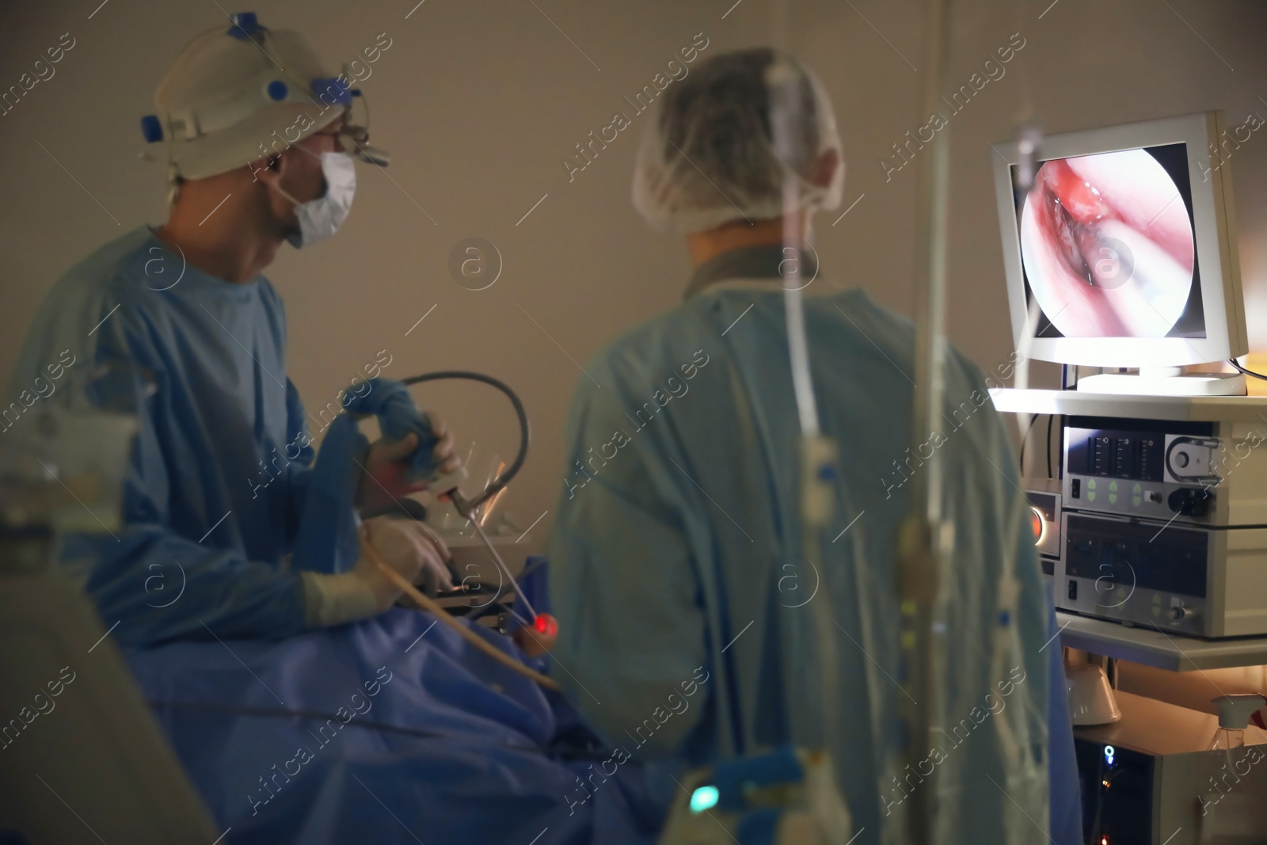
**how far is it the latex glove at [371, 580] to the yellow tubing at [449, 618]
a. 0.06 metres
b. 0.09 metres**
b

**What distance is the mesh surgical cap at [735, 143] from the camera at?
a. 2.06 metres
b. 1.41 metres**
b

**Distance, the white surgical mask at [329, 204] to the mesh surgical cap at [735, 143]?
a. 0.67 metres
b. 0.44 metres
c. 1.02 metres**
b

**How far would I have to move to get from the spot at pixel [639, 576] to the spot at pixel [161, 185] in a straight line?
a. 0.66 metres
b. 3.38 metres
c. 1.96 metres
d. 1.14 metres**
a

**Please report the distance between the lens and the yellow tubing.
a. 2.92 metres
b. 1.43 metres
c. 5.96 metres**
b

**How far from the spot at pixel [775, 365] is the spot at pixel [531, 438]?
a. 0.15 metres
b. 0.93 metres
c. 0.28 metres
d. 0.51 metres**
c

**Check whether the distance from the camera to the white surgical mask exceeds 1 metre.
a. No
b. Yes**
b

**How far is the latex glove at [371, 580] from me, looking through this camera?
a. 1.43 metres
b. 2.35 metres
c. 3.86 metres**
a

